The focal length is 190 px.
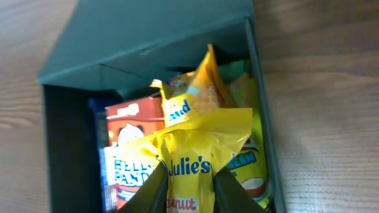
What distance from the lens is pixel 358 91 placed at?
154 millimetres

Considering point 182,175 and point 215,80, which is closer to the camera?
point 182,175

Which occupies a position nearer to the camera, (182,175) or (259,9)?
(182,175)

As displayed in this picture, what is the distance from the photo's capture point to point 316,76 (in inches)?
6.52

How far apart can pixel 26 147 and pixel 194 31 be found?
1.162ft

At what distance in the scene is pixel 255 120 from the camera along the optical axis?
151 mm

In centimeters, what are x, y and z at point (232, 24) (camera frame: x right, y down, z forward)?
(2.8, -5.0, 11.8)

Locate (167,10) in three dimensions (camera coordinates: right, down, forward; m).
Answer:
(-0.015, -0.071, 0.142)

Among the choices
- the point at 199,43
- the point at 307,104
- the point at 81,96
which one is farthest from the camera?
the point at 81,96

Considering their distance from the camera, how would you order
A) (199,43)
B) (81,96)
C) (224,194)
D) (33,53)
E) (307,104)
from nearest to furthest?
(224,194), (199,43), (307,104), (81,96), (33,53)

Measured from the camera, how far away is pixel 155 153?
0.105 m

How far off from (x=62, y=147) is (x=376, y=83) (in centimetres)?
28.2

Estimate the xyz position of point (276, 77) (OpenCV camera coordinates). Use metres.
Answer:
(0.082, -0.026, 0.178)

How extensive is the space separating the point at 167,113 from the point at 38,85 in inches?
10.99

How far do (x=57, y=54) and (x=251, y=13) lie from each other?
0.585 feet

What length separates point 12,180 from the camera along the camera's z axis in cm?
32.7

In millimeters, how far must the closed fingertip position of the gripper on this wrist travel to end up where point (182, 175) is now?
14

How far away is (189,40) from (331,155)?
0.150 meters

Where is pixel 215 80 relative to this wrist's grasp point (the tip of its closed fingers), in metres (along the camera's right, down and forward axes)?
(0.020, -0.053, 0.043)

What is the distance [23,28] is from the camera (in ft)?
1.088

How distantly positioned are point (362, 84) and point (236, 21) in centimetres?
12.2

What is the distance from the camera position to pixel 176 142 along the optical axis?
0.302 feet

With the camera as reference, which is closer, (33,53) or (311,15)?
(311,15)

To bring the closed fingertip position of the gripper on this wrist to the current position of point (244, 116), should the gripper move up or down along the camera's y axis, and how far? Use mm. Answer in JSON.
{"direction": "up", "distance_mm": 29}

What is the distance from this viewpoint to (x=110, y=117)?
192mm

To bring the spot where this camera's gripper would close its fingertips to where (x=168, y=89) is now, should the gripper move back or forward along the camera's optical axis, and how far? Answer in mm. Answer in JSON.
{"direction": "forward", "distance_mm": 62}

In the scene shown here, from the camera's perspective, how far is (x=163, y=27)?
137mm
